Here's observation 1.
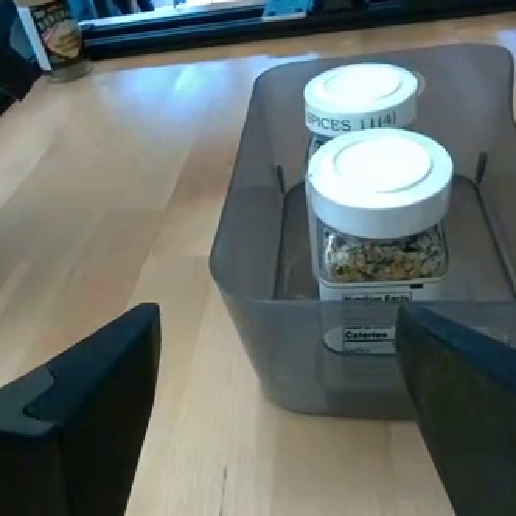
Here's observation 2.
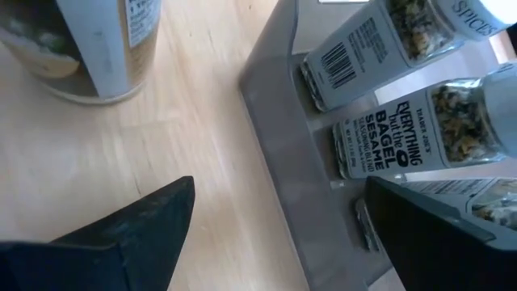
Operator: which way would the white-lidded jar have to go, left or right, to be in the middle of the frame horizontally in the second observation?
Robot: left
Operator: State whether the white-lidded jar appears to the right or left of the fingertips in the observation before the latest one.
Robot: right
